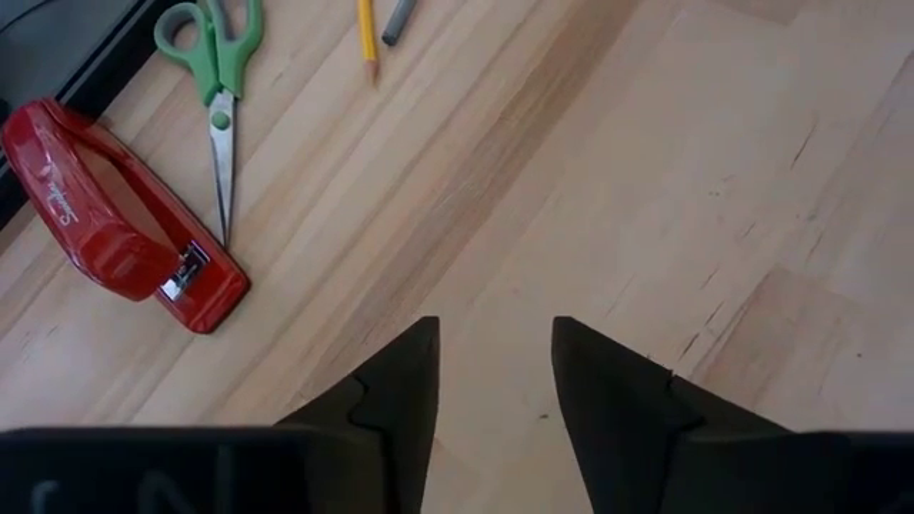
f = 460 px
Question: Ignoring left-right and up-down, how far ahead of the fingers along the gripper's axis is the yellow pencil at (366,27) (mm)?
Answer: 203 mm

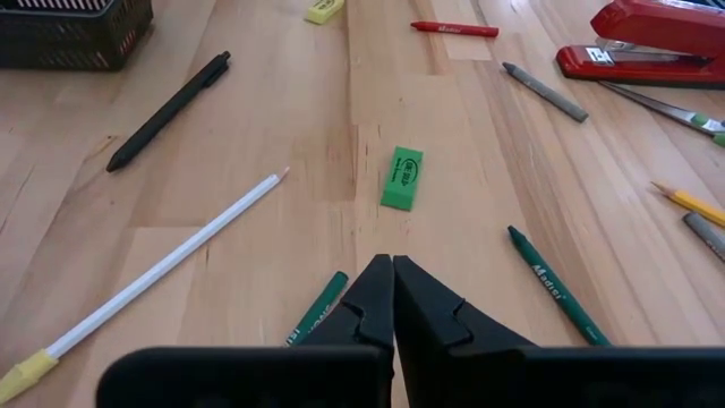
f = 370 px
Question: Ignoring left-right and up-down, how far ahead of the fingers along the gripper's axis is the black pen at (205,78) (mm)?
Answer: 218 mm

